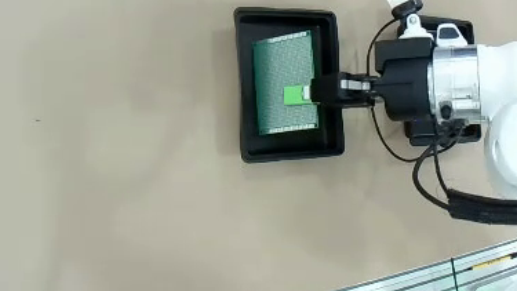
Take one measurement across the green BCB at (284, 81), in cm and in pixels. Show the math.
Actual size ≈ 12.5 cm
Edge pixels: (282, 36), (288, 131)
Apparent size = √((288 − 282)² + (131 − 36)²) = 95 px
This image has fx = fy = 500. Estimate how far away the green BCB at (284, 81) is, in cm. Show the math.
Depth = focal length × actual size ÷ apparent size = 500 × 12.5 ÷ 95 = 65.8 cm
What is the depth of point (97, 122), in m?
0.535
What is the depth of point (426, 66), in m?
0.508
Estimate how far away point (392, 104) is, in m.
0.528
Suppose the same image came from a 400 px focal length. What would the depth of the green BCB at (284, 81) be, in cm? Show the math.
Depth = focal length × actual size ÷ apparent size = 400 × 12.5 ÷ 95 = 52.6 cm
